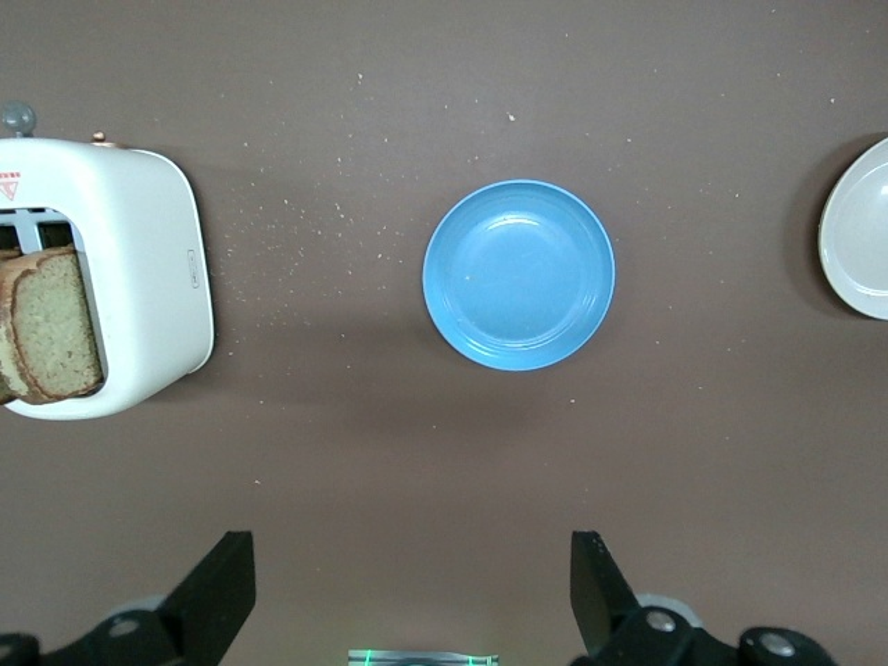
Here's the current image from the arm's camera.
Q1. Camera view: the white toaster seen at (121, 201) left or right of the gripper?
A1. Left

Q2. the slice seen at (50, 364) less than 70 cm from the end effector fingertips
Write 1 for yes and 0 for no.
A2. 1

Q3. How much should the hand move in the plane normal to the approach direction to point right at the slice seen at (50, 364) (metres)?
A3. Left: 0.275 m / up: 0.025 m

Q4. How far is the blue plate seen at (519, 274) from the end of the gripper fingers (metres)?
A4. Around 0.436 m

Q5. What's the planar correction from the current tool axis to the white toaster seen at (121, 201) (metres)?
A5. Left: 0.249 m / up: 0.147 m

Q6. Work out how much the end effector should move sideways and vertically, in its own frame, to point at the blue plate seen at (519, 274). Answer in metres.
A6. Right: 0.085 m / up: 0.095 m

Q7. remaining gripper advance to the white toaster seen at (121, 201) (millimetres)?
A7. Around 271 mm

